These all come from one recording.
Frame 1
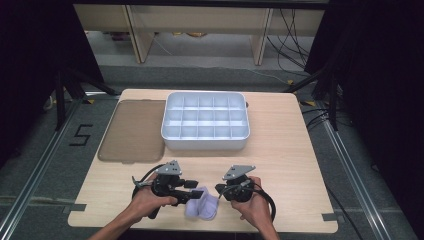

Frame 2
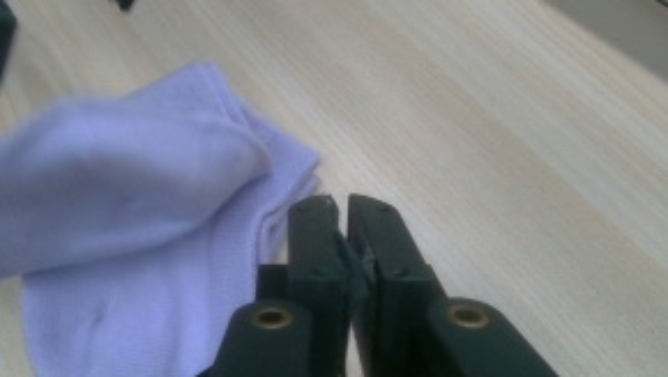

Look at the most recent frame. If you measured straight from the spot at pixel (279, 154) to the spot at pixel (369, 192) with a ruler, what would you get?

About 0.031 m apart.

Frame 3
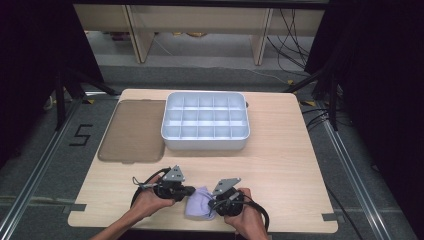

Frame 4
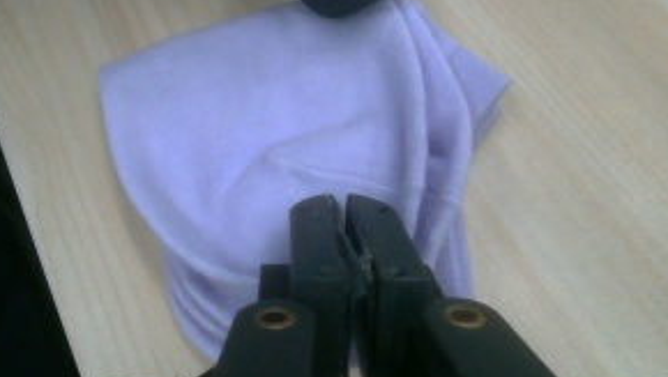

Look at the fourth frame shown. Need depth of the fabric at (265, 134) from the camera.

0.115 m.

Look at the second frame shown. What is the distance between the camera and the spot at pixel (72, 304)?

I'd estimate 0.136 m.

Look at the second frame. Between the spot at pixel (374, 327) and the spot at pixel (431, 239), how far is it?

roughly 0.087 m

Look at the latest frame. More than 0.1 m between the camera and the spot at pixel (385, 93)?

yes

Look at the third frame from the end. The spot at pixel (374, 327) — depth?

Roughly 0.071 m from the viewpoint.

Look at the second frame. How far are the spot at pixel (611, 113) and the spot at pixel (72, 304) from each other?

Around 0.181 m.

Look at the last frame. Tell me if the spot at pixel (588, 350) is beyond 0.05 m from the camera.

yes

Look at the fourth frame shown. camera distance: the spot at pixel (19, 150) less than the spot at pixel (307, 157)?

no

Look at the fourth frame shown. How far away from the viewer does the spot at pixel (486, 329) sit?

It's about 0.063 m away.

